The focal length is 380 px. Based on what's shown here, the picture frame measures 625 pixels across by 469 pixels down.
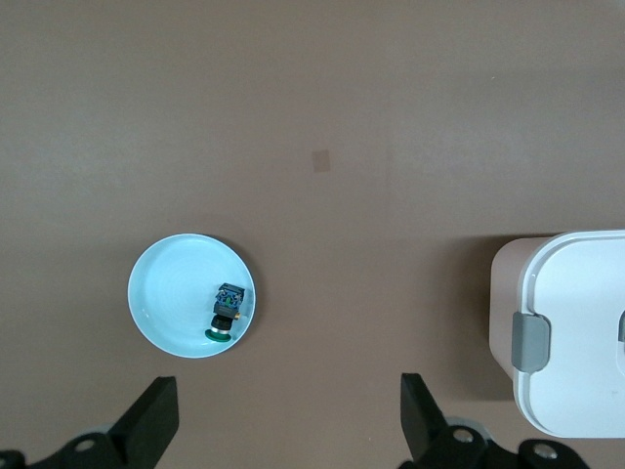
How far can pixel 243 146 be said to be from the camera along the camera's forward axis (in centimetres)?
53.7

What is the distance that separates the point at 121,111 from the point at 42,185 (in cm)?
16.0

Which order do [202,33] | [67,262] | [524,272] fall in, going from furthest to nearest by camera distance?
[67,262] → [202,33] → [524,272]

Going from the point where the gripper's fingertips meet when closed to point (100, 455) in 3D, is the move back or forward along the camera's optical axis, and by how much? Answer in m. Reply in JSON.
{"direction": "back", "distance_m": 0.066}

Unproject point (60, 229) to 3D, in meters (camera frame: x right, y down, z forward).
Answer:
(-0.377, -0.014, 0.553)

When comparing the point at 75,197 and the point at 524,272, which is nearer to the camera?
the point at 524,272

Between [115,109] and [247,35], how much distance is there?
8.40 inches

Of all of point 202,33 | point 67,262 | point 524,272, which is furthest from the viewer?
point 67,262

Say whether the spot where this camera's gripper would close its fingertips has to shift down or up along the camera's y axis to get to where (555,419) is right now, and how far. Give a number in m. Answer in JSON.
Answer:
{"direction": "down", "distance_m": 0.139}

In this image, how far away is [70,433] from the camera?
1.941ft

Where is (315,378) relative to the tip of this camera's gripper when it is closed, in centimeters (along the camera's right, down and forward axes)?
(1.1, 15.1, 41.3)

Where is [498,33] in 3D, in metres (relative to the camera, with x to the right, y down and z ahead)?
(0.252, -0.282, 0.516)

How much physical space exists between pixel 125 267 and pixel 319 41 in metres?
0.43

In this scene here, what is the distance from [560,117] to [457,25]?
19.4 cm

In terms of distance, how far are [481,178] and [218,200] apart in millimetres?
380

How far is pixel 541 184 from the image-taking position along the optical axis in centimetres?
54.0

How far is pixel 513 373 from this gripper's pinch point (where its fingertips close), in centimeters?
38.3

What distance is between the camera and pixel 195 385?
0.58m

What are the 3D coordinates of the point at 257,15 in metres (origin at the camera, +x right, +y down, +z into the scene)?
(-0.080, -0.307, 0.515)

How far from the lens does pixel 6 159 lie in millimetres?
541

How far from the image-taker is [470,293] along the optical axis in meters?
0.56

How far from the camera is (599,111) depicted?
528 mm

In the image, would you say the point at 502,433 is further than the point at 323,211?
Yes

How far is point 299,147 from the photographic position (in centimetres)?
53.6

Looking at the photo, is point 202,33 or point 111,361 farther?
point 111,361

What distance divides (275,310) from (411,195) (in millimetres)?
260

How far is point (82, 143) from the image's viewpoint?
21.17 inches
